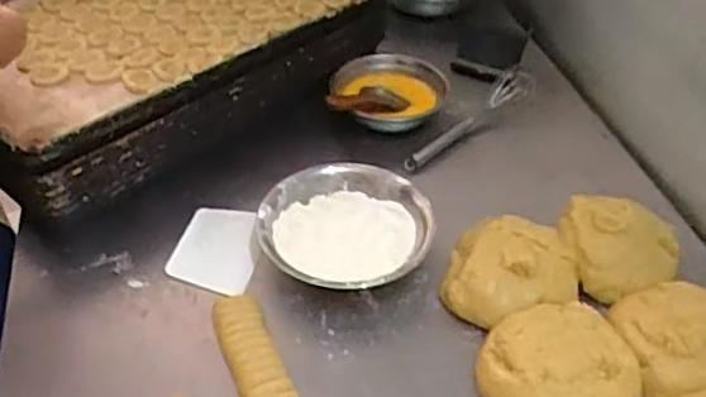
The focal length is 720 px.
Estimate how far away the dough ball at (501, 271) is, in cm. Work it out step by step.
Edge pixels: (440, 284), (578, 284)
Actual span ≈ 14.7 cm
Apparent span = 578 - 440 = 138 px
Depth = focal length * actual span / apparent span = 720 * 14.7 / 138 = 76.7 cm
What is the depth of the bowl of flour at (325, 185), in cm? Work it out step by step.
Edge pixels: (255, 226), (436, 226)
Actual span ≈ 20.5 cm
Apparent span = 436 - 255 = 181 px
Depth = focal length * actual span / apparent span = 720 * 20.5 / 181 = 81.5 cm
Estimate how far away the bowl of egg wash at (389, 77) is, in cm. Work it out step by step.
Edge pixels: (329, 89), (449, 89)
Actual span ≈ 16.9 cm
Apparent span = 449 - 329 = 120 px
Depth = focal length * actual span / apparent span = 720 * 16.9 / 120 = 101.4 cm
